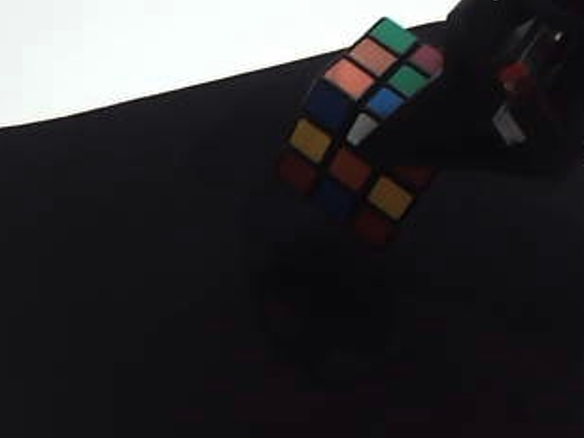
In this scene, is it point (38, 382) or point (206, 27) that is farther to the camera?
point (206, 27)

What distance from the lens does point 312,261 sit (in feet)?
1.296

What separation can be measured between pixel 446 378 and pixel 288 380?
0.233ft

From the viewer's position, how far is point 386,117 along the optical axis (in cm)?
32.8

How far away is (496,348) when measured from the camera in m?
0.387

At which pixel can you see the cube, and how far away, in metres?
(363,129), 0.337 metres

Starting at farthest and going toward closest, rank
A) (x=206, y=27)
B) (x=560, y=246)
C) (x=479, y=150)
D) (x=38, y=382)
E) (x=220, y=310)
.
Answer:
(x=206, y=27) → (x=560, y=246) → (x=220, y=310) → (x=38, y=382) → (x=479, y=150)

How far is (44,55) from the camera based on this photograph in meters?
0.442

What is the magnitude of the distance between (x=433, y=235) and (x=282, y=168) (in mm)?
92

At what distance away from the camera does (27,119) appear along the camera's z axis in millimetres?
413

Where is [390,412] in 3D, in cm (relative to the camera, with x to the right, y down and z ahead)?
(4.1, 8.0, 35.5)

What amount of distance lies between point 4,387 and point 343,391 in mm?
134

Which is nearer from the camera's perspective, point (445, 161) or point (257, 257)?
point (445, 161)

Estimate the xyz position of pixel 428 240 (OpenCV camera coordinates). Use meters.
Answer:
(0.066, 0.011, 0.418)

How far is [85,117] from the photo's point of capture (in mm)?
419

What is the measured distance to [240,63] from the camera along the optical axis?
472 mm

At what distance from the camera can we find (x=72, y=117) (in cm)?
41.8

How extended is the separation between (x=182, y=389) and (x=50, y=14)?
233mm
